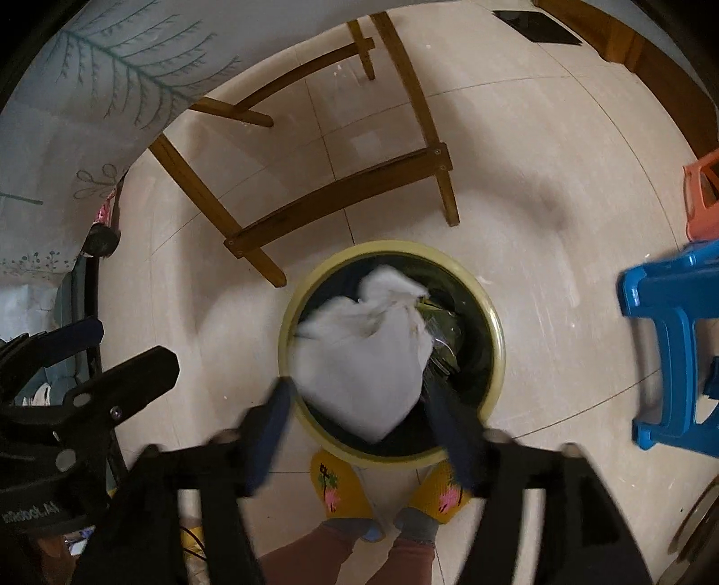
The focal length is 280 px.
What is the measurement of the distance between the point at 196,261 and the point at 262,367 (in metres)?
0.391

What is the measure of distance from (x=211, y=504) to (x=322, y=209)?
1.382ft

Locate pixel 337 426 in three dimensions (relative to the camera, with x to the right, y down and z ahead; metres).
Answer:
(-0.028, 0.138, 0.304)

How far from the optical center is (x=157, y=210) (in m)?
0.828

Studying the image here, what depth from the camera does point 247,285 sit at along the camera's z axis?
2.049 feet

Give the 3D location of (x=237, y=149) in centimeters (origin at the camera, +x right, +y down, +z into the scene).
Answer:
(-38.8, -50.1, 69.5)

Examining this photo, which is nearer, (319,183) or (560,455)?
(560,455)

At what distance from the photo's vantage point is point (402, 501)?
0.475 meters

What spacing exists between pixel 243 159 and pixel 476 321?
770 mm

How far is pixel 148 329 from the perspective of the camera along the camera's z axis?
77.7cm

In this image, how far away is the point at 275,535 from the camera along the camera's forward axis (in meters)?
0.570

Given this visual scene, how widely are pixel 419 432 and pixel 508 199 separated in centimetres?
44.5

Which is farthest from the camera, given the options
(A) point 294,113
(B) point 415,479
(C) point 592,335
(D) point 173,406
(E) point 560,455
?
(D) point 173,406

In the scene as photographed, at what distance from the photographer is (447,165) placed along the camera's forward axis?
36.0 cm

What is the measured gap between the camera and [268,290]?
0.603 m

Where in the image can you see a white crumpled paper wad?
(364,360)

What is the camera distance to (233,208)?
0.669m

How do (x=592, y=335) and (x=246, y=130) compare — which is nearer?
(x=592, y=335)
